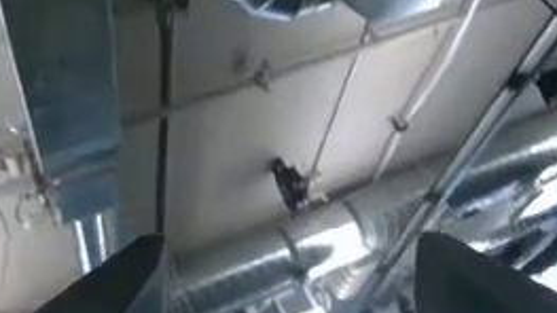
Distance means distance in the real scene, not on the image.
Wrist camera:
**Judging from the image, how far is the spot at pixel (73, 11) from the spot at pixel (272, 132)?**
about 1.02 m

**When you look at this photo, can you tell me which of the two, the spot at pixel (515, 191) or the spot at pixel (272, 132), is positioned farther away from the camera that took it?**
the spot at pixel (515, 191)

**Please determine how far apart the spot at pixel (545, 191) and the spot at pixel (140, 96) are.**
about 2.12 m

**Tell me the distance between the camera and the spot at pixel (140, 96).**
about 1.64 m

